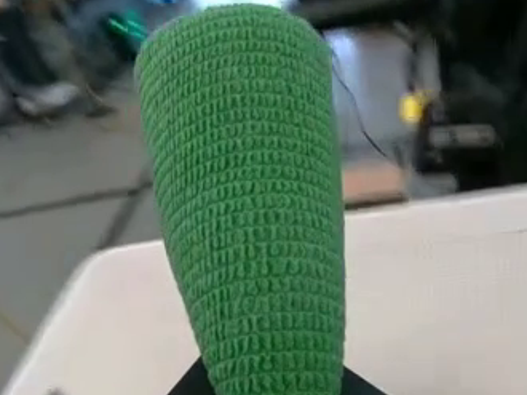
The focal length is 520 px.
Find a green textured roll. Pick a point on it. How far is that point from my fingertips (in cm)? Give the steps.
Where the fingertips would meet: at (257, 361), depth ≈ 11.0 cm
Green textured roll: at (233, 80), depth ≈ 8.4 cm
Forward = object depth − fingertip depth = 8.4 − 11.0 = -2.6 cm
Right of the fingertips ≈ -0.6 cm
Down from the fingertips ≈ -5.0 cm
Distance = √(forward² + right² + down²) = √((-2.6)² + (-0.6)² + (-5.0)²) = 5.7 cm
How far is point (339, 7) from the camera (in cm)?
81.8
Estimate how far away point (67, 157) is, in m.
3.639
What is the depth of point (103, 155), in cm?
345.7
